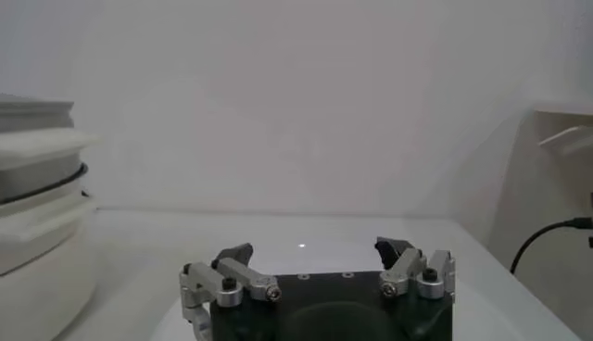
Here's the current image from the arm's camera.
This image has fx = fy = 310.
Quick sanity check: the spot at pixel (558, 64) more than 20 centimeters out from the camera?
(a) Yes (b) No

(a)

does the spot at pixel (300, 232) sit further than 30 centimeters away from the lens
(a) Yes (b) No

(a)

Along the viewing direction, how far away is the spot at pixel (219, 75)?
(a) 31.4 centimeters (b) 54.8 centimeters

(b)

Who's farther from the camera here, the spot at pixel (107, 200) or the spot at pixel (209, 247)?
(a) the spot at pixel (209, 247) (b) the spot at pixel (107, 200)

(b)

The spot at pixel (6, 230) is how far from the camera?
(a) 14.6 centimeters (b) 22.3 centimeters

(b)

How far does the spot at pixel (162, 243) lie from the point of view of this shot?
(a) 94.9 centimeters (b) 49.8 centimeters (c) 26.2 centimeters (d) 180.6 centimeters

(b)

